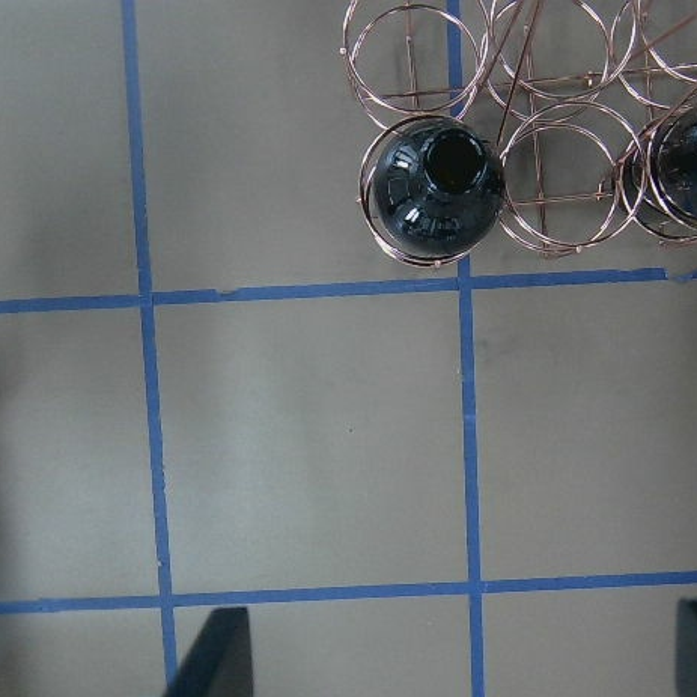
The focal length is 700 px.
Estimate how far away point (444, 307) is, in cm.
53.2
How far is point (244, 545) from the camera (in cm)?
54.7
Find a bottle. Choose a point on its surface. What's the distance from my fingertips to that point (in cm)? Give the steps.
Where the fingertips would meet: at (459, 618), depth ≈ 16.0 cm
Bottle: at (438, 176), depth ≈ 27.6 cm
Forward = object depth - fingertip depth = 27.6 - 16.0 = 11.6 cm
Right of the fingertips ≈ 0.0 cm
Down from the fingertips ≈ -13.1 cm
Straight-line distance = √(forward² + right² + down²) = √(11.6² + 0.0² + (-13.1)²) = 17.5 cm
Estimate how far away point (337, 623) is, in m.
0.55
